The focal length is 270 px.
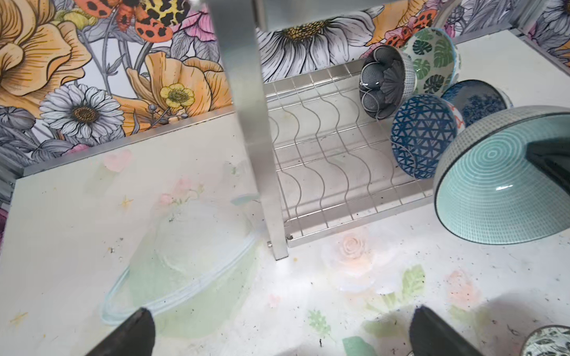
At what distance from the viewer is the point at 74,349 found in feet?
1.18

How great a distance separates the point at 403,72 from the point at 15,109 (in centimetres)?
65.2

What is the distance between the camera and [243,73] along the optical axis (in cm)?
14.0

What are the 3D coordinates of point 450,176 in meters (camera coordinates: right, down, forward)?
(0.124, -0.002, 0.199)

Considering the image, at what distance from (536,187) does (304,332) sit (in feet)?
0.96

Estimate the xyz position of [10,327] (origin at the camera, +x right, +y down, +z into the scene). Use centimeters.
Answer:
(-38.6, 19.8, 37.6)

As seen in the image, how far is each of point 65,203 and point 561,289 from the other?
0.77 meters

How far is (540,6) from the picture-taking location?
24.63 inches

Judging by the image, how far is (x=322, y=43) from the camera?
1.793 ft

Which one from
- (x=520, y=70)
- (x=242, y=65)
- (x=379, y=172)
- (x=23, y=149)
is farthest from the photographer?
(x=520, y=70)

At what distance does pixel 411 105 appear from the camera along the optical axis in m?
0.41

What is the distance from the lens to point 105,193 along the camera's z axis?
0.47 meters

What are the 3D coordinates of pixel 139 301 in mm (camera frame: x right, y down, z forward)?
(-208, 165, 384)

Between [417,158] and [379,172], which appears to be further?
[379,172]

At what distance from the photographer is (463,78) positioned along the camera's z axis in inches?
22.23

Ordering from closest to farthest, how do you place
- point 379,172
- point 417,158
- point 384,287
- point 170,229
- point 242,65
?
1. point 242,65
2. point 384,287
3. point 417,158
4. point 170,229
5. point 379,172

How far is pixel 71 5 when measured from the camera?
365mm

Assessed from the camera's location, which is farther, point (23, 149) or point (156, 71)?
point (23, 149)

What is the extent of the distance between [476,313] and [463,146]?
0.28 meters

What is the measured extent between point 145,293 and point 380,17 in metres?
0.64

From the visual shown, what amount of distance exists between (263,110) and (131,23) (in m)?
0.38

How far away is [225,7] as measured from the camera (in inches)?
4.44

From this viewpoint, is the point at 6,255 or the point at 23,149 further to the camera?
the point at 23,149
